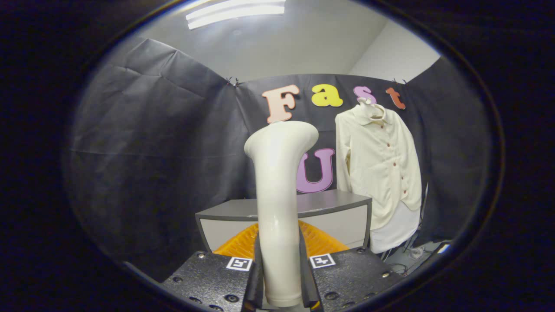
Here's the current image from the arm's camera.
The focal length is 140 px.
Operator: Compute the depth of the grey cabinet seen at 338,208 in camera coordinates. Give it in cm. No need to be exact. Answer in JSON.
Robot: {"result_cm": 33}
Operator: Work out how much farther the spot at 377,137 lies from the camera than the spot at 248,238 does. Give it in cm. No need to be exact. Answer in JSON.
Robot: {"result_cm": 40}
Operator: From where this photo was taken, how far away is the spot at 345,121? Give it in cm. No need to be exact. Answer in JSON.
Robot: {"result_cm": 54}
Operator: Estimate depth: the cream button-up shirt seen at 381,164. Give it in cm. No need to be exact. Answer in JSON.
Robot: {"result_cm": 47}
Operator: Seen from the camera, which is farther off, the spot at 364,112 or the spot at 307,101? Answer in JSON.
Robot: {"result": "spot at 307,101"}
